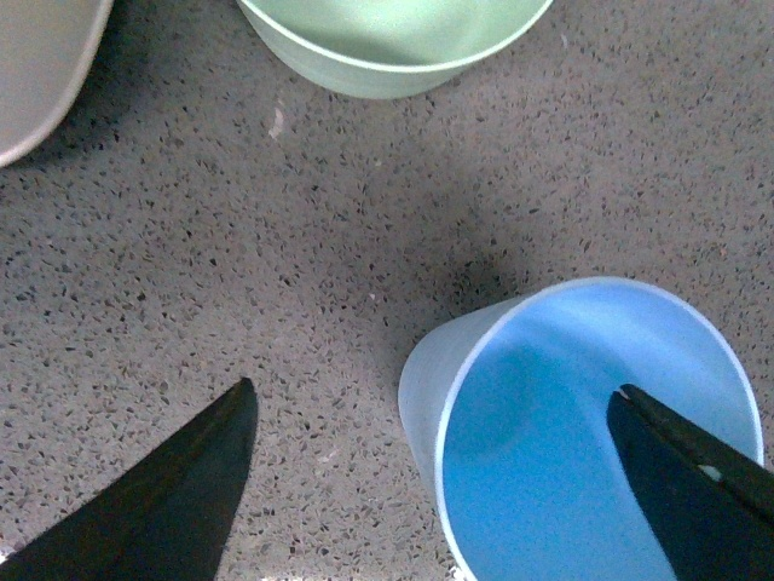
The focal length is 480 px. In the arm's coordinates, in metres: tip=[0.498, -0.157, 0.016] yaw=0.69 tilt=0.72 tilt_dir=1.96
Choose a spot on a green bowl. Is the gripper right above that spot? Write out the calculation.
Green bowl: at (371, 49)
Going straight down, the gripper lands at: (428, 399)
Offset right in the picture ~ 0.001 m
Offset up in the picture ~ 0.127 m
Picture right, in the arm's axes = (cos(yaw), sin(yaw)) = (cos(0.69), sin(0.69)) = (0.771, 0.637)
Picture up, in the arm's axes = (-sin(yaw), cos(yaw)) = (-0.637, 0.771)
Move = offset right * picture right + offset up * picture up = 0.001 * (0.771, 0.637) + 0.127 * (-0.637, 0.771) = (-0.080, 0.099) m
Target = tip + move = (0.498, -0.157) + (-0.080, 0.099) = (0.418, -0.058) m
Length of the move = sqrt((-0.080)**2 + 0.099**2) = 0.127 m
Lined up (within 0.02 m)? 0.127 >= 0.02, so no
